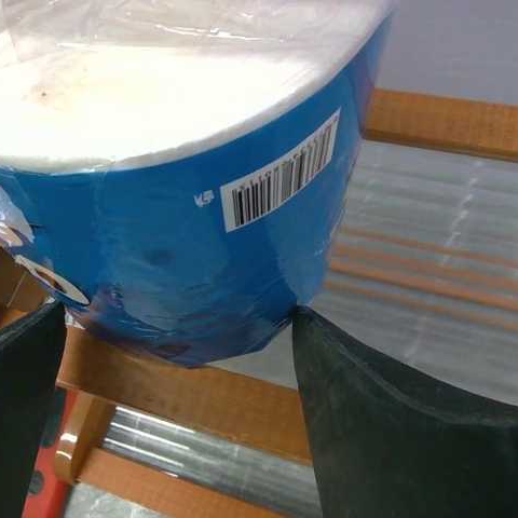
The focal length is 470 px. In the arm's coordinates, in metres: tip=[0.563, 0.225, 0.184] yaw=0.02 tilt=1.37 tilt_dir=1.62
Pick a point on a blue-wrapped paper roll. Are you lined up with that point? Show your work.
Blue-wrapped paper roll: pixel (159, 216)
Where the gripper would land if lowered vertically: (174, 315)
Offset right in the image ≈ 0.013 m, ignoring height (the point only appears left of the landing spot because of the viewpoint)
Offset up in the image ≈ -0.011 m, ignoring height (the point only appears above the landing spot because of the viewpoint)
Image right, in the arm's axes = (cos(yaw), sin(yaw)) = (cos(0.02), sin(0.02)) = (1.000, 0.020)
Image up, in the arm's axes = (-sin(yaw), cos(yaw)) = (-0.020, 1.000)
Move = offset right × image right + offset up × image up = 0.013 × (1.000, 0.020) + (-0.011) × (-0.020, 1.000) = (0.013, -0.011) m
New position = tip + move = (0.563, 0.225) + (0.013, -0.011) = (0.576, 0.214) m
Distance to move = √(0.013² + (-0.011)²) = 0.017 m
Lined up (within 0.02 m)? 0.017 < 0.02, so yes
